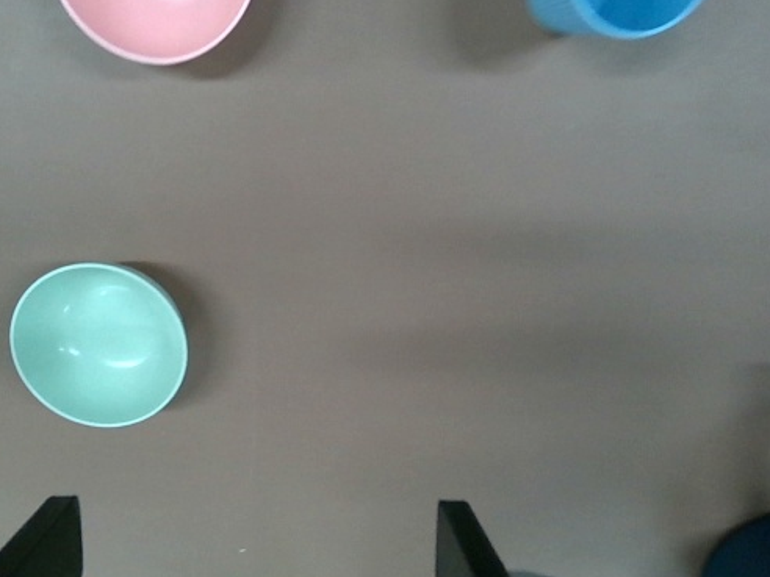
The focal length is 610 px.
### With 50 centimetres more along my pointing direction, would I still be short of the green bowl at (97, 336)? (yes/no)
no

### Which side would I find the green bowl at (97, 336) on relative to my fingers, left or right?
left

